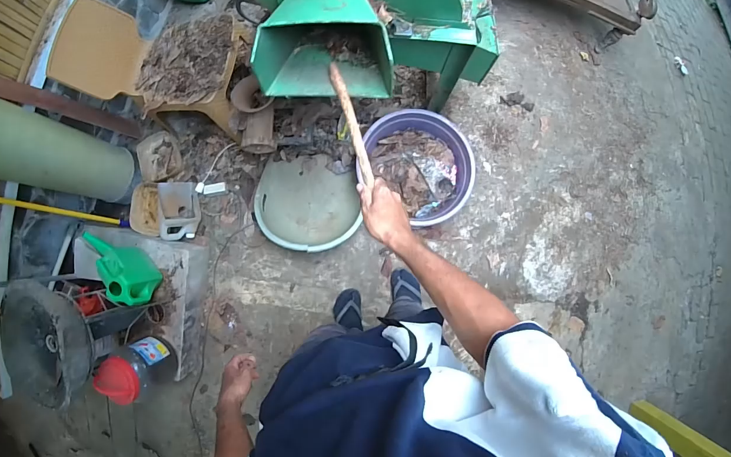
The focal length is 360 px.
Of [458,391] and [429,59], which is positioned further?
[429,59]

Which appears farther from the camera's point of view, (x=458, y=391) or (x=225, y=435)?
(x=225, y=435)

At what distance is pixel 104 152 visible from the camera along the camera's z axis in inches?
46.91

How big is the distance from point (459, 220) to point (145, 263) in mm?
1295

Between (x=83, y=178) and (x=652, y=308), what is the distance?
9.101 ft

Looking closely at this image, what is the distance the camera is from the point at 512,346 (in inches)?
13.76

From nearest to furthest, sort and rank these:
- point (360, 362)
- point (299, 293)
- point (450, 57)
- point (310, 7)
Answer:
point (360, 362)
point (310, 7)
point (450, 57)
point (299, 293)

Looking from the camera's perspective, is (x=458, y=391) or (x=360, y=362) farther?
(x=360, y=362)

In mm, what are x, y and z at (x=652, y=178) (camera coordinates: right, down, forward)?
(1644, -320, 1572)

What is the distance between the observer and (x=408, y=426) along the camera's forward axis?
290 mm

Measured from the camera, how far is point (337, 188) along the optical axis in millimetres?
1491

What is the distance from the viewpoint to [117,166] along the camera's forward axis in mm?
1273

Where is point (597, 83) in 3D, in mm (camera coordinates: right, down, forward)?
(1266, -809, 1559)

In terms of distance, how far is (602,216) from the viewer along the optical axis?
1.511m

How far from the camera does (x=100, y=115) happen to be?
1341 mm

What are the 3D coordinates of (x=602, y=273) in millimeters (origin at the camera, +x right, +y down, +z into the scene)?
(1158, 194, 1475)

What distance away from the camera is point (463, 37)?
78.8 cm

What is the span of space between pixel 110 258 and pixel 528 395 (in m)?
1.317

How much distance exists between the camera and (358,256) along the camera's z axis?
147.6 centimetres

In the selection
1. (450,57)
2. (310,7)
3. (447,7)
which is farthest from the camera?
(450,57)

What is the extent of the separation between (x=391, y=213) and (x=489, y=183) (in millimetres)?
1051

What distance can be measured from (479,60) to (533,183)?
791mm

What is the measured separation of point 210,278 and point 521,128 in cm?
157.2
